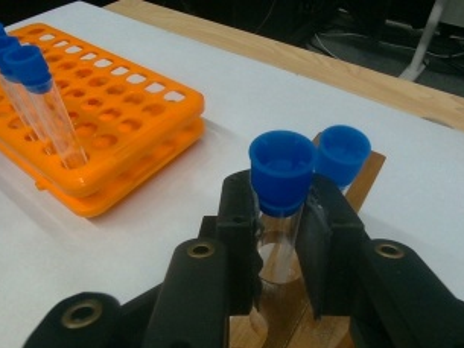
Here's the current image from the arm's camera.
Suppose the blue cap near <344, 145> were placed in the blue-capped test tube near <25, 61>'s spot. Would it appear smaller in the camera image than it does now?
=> Yes
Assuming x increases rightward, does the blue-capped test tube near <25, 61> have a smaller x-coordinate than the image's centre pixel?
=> Yes
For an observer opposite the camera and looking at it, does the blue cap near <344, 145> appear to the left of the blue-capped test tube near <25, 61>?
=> Yes
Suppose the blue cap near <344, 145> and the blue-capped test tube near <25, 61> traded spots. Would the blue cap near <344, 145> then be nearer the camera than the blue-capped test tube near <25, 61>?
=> No
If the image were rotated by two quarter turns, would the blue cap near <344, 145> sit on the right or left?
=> Left
